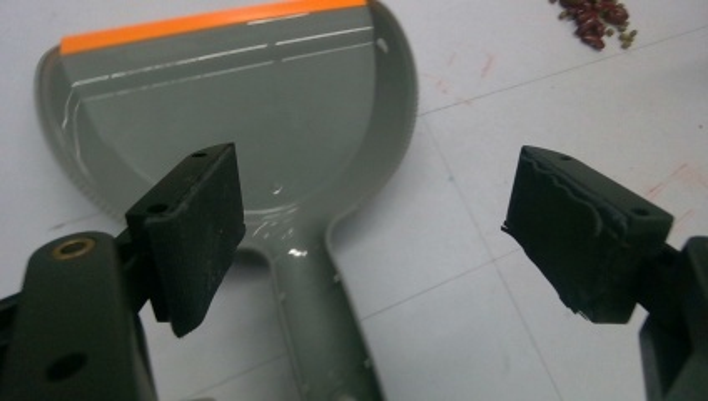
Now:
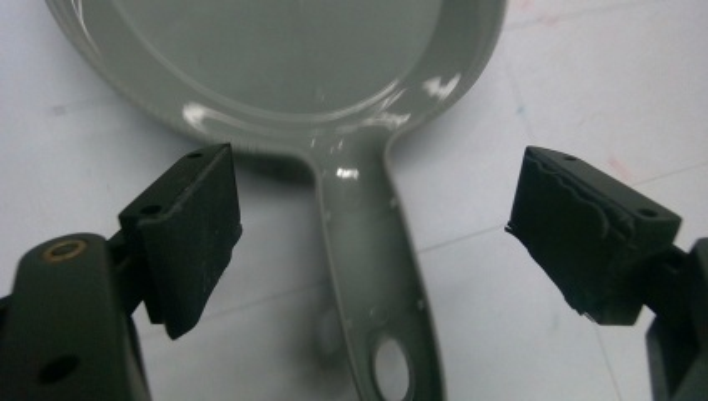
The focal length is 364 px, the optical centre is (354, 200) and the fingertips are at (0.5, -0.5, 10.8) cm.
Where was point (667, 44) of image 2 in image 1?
[566, 110]
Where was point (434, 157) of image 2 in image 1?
[380, 229]
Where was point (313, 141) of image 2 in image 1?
[266, 233]
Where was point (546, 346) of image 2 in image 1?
[502, 389]
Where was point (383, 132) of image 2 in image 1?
[325, 218]
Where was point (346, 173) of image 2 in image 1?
[298, 254]
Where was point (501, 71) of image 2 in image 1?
[431, 147]
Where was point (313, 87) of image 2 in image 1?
[271, 183]
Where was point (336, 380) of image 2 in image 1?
out of view
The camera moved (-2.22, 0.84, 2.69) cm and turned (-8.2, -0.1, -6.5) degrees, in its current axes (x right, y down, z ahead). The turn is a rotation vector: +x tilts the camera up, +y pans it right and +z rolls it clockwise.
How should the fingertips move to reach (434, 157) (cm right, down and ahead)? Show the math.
Same point in image 1: (380, 229)
Lens distortion: small
Corrected for the turn = (380, 229) rotated by (8.2, 0.1, 6.5) degrees = (380, 180)
Disparity in x = 380 − 434 = -54 px
Pixels from centre = 380 − 354 = 26 px
Depth = (focal length × move right − pixels from centre × move ahead) ÷ disparity = (364 × (-2.22) − 26 × 2.69) ÷ (-54) = (-808.08 − 69.94) ÷ (-54) = -878.02 ÷ (-54) = 16.3 cm
Right of the camera = (x − centre x) × depth ÷ focal length = (434 − 354) × 16.3 ÷ 364 = 3.6 cm
Down from the camera = (y − centre y) × depth ÷ focal length = (157 − 200) × 16.3 ÷ 364 = -1.9 cm
Offset = (right, down, depth) − fingertips = (3.6, -1.9, 16.3) − (0.5, -0.5, 10.8) = (3.1, -1.4, 5.5) cm
If I closed now, would that point be between the fingertips? no
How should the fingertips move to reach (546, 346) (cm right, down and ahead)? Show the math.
Same point in image 1: (502, 389)
Lens distortion: small
Corrected for the turn = (502, 389) rotated by (8.2, 0.1, 6.5) degrees = (475, 341)
Disparity in x = 475 − 546 = -71 px
Pixels from centre = 475 − 354 = 121 px
Depth = (focal length × move right − pixels from centre × move ahead) ÷ disparity = (364 × (-2.22) − 121 × 2.69) ÷ (-71) = (-808.08 − 325.49) ÷ (-71) = -1133.57 ÷ (-71) = 16.0 cm
Right of the camera = (x − centre x) × depth ÷ focal length = (546 − 354) × 16.0 ÷ 364 = 8.4 cm
Down from the camera = (y − centre y) × depth ÷ focal length = (346 − 200) × 16.0 ÷ 364 = 6.4 cm
Offset = (right, down, depth) − fingertips = (8.4, 6.4, 16.0) − (0.5, -0.5, 10.8) = (7.9, 6.9, 5.2) cm
If I closed now, would that point be between the fingertips? no
